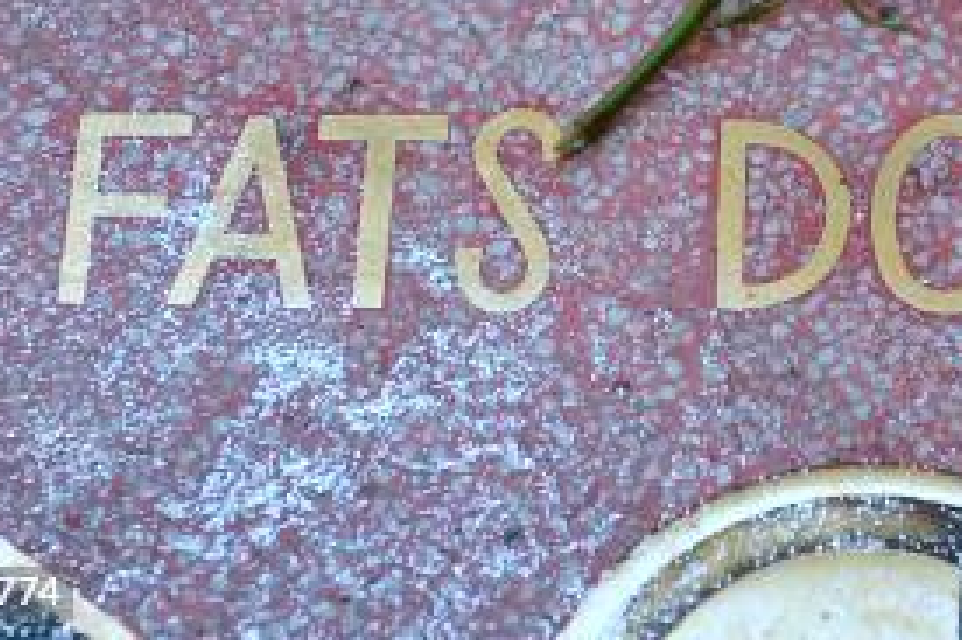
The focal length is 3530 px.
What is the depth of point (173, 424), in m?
0.813
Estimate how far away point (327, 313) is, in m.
0.818
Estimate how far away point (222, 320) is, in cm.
81.8
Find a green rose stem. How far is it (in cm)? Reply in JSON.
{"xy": [683, 22], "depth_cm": 81.5}
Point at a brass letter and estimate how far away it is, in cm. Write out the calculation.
Position in the image: (508, 215)
Edges: (501, 313), (515, 110)
Span in pixels = sqrt((515 - 501)^2 + (313 - 110)^2) = 203 px
Physical span: about 4.7 cm
Depth = focal length * physical span / span in pixels = 3530 * 4.7 / 203 = 81.7 cm
